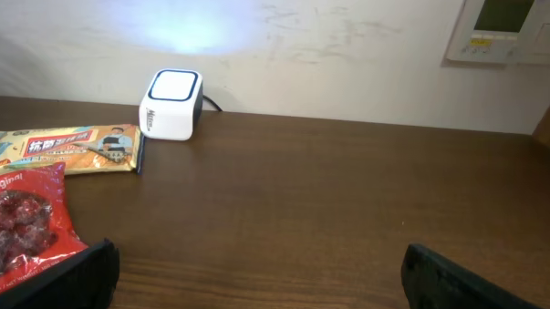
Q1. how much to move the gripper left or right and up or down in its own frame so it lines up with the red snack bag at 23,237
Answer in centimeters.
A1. left 20.7 centimeters / down 10.6 centimeters

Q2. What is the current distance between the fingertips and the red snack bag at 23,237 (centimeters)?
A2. approx 26.4 centimeters

